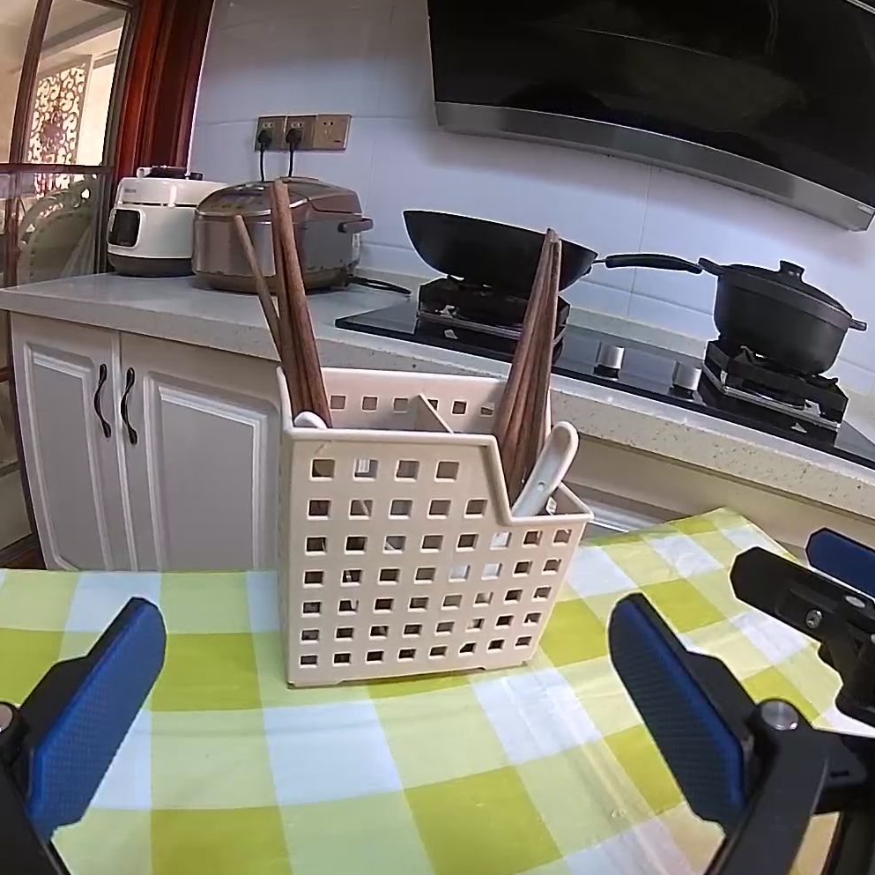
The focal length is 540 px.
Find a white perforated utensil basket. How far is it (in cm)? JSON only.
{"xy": [411, 569], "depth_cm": 24.1}
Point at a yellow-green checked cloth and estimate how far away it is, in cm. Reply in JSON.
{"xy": [460, 843], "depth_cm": 18.7}
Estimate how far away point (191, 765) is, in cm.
20.7
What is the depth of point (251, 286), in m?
0.89
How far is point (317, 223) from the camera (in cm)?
89.3
